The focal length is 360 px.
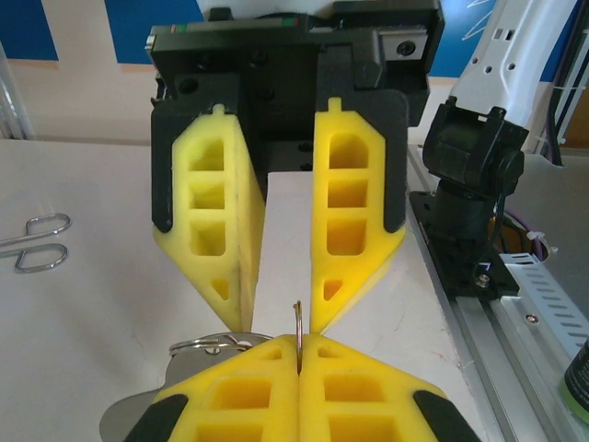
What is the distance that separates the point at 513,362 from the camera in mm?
284

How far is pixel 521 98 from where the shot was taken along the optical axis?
31.4 cm

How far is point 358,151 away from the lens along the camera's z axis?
0.103 meters

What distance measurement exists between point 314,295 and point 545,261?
40.1cm

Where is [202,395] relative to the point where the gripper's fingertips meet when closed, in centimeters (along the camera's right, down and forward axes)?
(-1.8, -0.3, -2.9)

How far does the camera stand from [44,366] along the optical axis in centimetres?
26.8

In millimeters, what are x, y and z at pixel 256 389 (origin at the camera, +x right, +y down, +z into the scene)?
(-8, 34, 72)

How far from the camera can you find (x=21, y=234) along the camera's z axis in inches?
16.09

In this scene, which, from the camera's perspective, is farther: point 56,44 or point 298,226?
point 56,44

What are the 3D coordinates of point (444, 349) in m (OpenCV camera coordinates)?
(0.121, 0.104, 0.291)

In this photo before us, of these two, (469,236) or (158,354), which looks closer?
(158,354)

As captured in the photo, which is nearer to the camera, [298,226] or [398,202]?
[398,202]

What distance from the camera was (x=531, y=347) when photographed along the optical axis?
0.969 feet

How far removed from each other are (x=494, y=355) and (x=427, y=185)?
0.981 ft

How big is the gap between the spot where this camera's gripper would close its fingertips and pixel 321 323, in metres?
0.010

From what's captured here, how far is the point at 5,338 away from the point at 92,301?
66mm

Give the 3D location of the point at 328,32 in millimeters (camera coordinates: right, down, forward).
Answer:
(10, -56, 107)

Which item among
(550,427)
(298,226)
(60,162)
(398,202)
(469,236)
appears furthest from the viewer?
(60,162)

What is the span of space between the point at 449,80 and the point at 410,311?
1.549 ft

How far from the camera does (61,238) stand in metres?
0.404

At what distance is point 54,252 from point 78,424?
0.213 metres

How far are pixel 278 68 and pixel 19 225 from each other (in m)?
0.450

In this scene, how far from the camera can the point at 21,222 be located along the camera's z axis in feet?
1.412

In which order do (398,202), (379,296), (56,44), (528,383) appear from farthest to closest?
(56,44)
(379,296)
(528,383)
(398,202)

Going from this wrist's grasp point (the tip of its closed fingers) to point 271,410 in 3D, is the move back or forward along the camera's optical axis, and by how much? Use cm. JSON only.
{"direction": "back", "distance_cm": 3.3}

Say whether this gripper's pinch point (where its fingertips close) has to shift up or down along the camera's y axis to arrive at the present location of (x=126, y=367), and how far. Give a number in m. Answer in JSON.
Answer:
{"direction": "down", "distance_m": 0.076}

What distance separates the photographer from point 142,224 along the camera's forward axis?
434mm
